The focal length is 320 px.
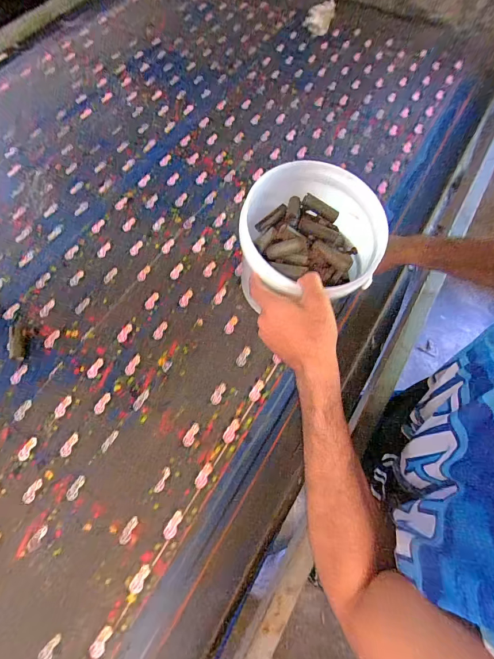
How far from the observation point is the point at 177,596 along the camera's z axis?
1.427ft

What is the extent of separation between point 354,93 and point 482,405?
92.8 cm

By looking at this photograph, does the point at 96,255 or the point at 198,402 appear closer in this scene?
the point at 198,402

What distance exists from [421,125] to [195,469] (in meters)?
0.959

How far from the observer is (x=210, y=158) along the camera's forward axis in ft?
2.467

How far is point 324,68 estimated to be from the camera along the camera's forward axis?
2.956ft

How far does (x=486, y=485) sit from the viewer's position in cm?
23.0

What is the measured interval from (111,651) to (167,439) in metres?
0.259

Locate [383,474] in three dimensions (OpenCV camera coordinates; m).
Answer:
(0.187, 0.200, 0.442)

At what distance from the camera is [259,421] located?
523 mm

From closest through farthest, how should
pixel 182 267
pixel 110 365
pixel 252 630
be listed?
pixel 252 630 → pixel 110 365 → pixel 182 267

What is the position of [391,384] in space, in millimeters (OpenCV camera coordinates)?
(255, 98, 564)

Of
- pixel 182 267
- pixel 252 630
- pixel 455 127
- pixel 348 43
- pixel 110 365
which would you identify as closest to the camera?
pixel 252 630

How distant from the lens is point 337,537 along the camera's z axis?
12.23 inches

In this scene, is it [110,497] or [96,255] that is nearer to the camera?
[110,497]

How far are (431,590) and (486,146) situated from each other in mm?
1034

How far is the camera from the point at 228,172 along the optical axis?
0.733m

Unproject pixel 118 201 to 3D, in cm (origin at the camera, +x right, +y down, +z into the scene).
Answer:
(-27.9, -27.6, 69.2)

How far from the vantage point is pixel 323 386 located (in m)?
0.352

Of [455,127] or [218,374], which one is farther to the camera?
[455,127]

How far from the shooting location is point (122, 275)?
0.622 metres

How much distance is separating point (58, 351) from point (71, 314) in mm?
75

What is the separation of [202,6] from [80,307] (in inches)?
40.29
